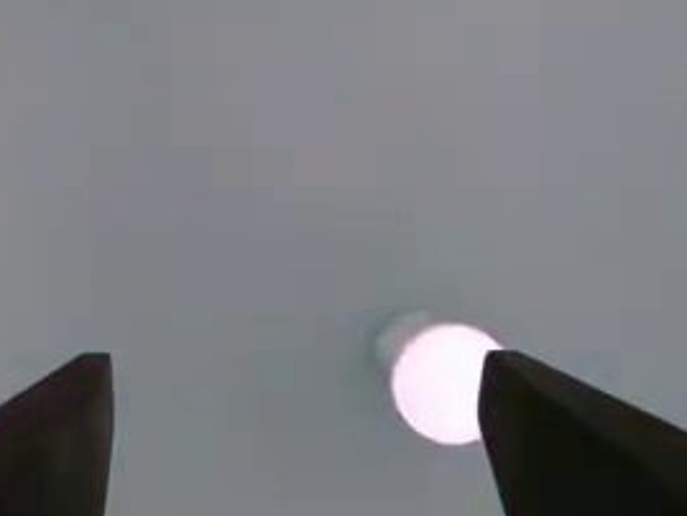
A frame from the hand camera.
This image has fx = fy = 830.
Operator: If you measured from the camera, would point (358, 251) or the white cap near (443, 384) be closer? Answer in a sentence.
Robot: Between the white cap near (443, 384) and point (358, 251), the nearer to the camera turns out to be the white cap near (443, 384).
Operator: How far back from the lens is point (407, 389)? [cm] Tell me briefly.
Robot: Point (407, 389) sits 18.2cm from the camera.
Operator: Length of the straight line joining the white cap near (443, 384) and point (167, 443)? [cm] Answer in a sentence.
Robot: The Euclidean distance from the white cap near (443, 384) to point (167, 443) measures 9.6cm.
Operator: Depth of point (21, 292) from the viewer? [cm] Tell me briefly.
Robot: The distance between the lens and point (21, 292) is 23.4cm.
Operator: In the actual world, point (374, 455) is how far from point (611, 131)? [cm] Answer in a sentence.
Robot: The direct distance between point (374, 455) and point (611, 131) works out to 11.4cm.
